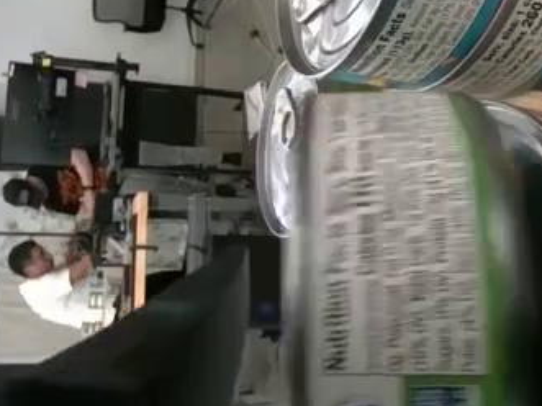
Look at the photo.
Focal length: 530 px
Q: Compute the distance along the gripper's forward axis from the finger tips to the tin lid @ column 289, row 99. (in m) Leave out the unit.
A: 0.159
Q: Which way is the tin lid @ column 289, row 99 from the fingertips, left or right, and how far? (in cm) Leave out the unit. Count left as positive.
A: 2.1
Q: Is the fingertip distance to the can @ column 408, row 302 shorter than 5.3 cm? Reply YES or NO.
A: YES
